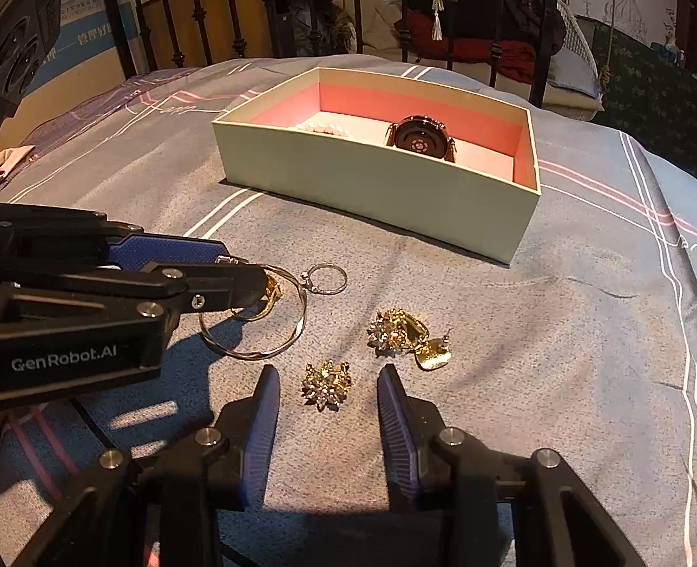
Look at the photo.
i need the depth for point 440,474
2.5 in
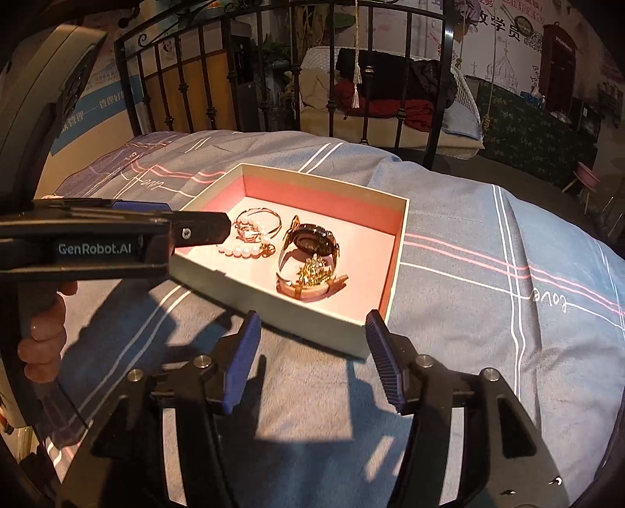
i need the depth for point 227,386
2.6 in
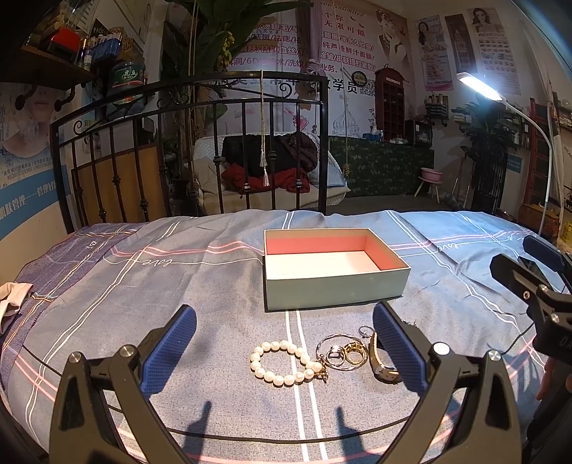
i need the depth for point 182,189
74.9 in
